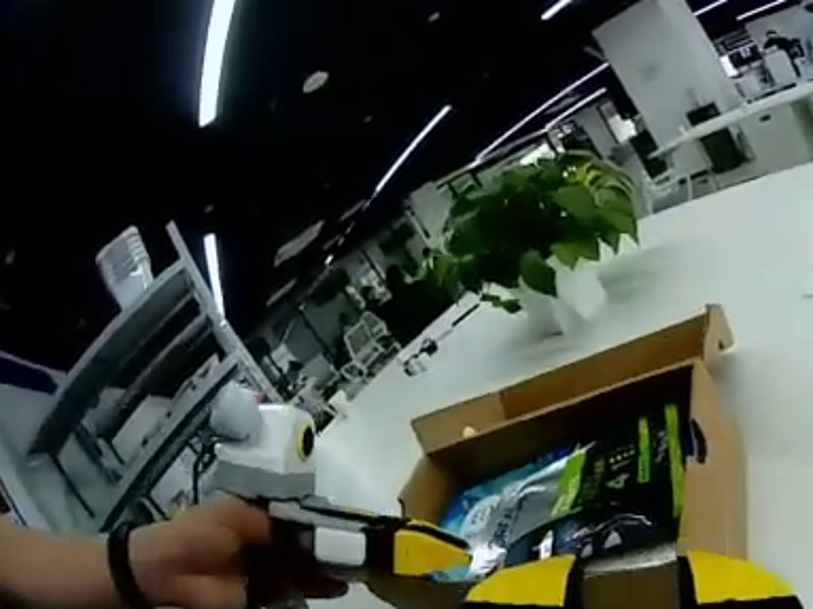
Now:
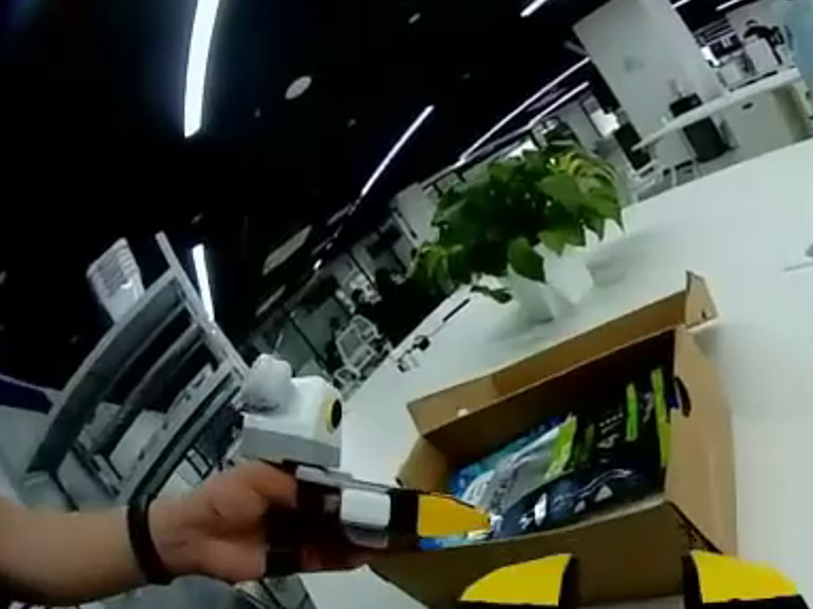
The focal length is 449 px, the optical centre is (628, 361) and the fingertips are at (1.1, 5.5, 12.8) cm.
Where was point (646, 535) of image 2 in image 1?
[655, 586]
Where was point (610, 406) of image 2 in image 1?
[621, 441]
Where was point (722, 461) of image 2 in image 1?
[735, 500]
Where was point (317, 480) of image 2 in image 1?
[291, 517]
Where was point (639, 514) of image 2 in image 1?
[650, 568]
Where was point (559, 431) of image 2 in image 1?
[567, 463]
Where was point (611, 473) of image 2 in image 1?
[621, 518]
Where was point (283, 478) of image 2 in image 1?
[256, 515]
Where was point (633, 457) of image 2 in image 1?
[645, 501]
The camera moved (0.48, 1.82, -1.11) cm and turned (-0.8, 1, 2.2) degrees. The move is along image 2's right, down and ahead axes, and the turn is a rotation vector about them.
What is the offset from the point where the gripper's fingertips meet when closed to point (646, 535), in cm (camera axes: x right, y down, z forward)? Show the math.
In image 1: (655, 586)
Lens distortion: too large to triangulate
Estimated depth ≈ 20.8 cm
Right of the camera ≈ 0.9 cm
Down from the camera ≈ 8.6 cm
Offset = (right, down, depth) − fingertips = (0.9, 8.6, 20.8) − (1.1, 5.5, 12.8) = (-0.2, 3.1, 8.0) cm
Would the fingertips close on that exact spot? no
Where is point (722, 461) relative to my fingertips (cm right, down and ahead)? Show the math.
In image 1: (735, 500)
Lens distortion: too large to triangulate
Estimated depth ≈ 28.3 cm
Right of the camera ≈ 6.1 cm
Down from the camera ≈ 6.6 cm
Offset = (right, down, depth) − fingertips = (6.1, 6.6, 28.3) − (1.1, 5.5, 12.8) = (5.0, 1.1, 15.5) cm
Would the fingertips close on that exact spot? no
